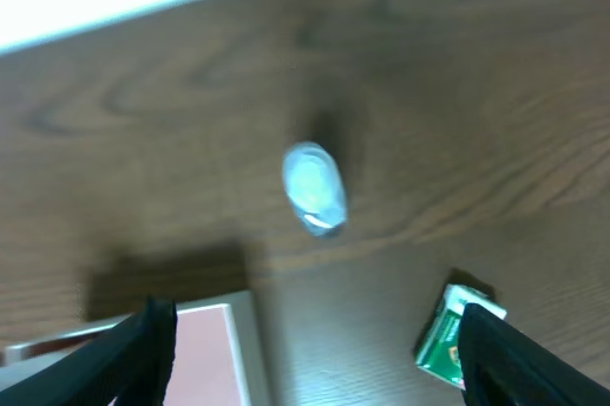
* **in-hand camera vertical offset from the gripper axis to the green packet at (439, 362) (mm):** down by 228
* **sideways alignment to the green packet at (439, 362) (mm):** right by 116
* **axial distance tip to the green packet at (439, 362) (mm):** 192
